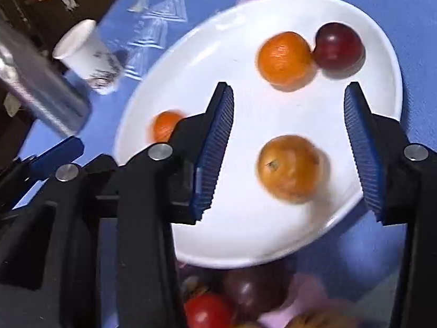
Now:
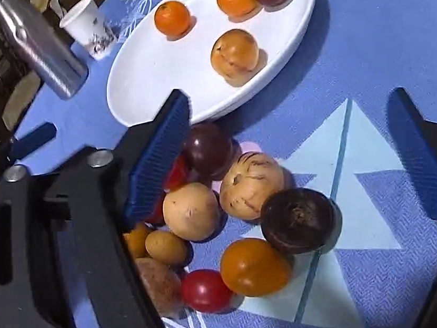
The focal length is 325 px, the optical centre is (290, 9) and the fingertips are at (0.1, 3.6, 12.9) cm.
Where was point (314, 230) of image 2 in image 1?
out of view
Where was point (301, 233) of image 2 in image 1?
out of view
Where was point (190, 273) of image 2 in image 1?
out of view
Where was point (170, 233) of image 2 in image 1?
out of view
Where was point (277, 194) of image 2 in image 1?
out of view
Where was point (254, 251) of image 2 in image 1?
out of view
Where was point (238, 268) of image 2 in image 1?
out of view
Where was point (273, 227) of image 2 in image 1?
out of view
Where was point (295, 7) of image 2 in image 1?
[373, 85]
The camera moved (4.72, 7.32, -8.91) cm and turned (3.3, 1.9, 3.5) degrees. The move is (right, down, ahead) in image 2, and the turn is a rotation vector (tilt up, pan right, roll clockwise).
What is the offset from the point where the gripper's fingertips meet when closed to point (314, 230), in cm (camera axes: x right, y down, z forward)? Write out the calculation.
Match in image 1: out of view, so can't triangulate
Estimated depth ~ 14.5 cm
Right of the camera ~ 1.3 cm
Down from the camera ~ 11.9 cm
From the fingertips = (right, down, depth) - fingertips = (1.3, 11.9, 14.5) - (0.1, 3.6, 12.9) = (1.2, 8.3, 1.6) cm
Between the fingers? no
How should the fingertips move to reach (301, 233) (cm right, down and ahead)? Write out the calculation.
Match in image 1: out of view, so can't triangulate
Estimated depth ~ 14.3 cm
Right of the camera ~ 0.6 cm
Down from the camera ~ 12.0 cm
From the fingertips = (right, down, depth) - fingertips = (0.6, 12.0, 14.3) - (0.1, 3.6, 12.9) = (0.5, 8.4, 1.4) cm
Between the fingers? no
